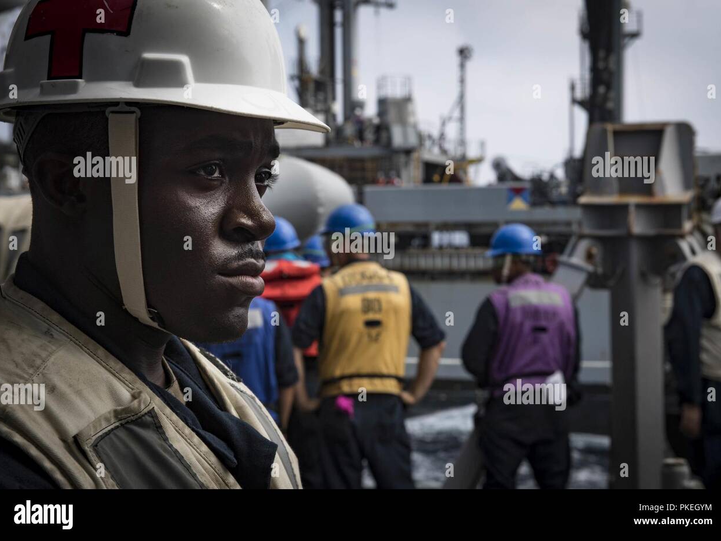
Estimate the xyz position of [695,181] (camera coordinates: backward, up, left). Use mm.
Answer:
(-4903, 559, -2100)

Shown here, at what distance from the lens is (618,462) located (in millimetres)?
4659

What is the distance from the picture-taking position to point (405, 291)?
4.16 m

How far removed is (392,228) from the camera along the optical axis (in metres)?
14.0

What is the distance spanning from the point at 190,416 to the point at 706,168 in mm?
11365

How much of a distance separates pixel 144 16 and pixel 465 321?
12247mm

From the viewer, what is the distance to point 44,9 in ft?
3.36

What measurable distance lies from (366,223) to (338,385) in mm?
1037

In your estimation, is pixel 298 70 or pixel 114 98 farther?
pixel 298 70

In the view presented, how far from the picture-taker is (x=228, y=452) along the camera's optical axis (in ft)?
3.62

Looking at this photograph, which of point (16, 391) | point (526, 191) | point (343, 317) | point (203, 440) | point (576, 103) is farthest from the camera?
point (576, 103)

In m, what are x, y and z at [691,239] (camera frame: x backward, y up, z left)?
(-5.01, 0.20, -2.12)

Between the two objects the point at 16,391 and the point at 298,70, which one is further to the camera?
the point at 298,70

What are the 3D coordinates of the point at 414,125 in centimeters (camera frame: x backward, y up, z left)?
(-1670, 309, -116)

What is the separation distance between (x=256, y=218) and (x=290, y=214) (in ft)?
22.0

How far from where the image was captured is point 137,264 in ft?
3.35

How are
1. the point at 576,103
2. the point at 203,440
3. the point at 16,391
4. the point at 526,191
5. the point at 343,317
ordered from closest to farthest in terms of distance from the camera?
the point at 16,391
the point at 203,440
the point at 343,317
the point at 526,191
the point at 576,103

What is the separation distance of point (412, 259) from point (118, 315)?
1239 cm

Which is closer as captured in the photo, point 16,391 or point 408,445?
point 16,391

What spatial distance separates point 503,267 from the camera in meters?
4.76

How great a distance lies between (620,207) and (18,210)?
4.24m

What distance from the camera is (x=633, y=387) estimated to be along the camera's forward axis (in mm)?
4651

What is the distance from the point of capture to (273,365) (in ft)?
12.3
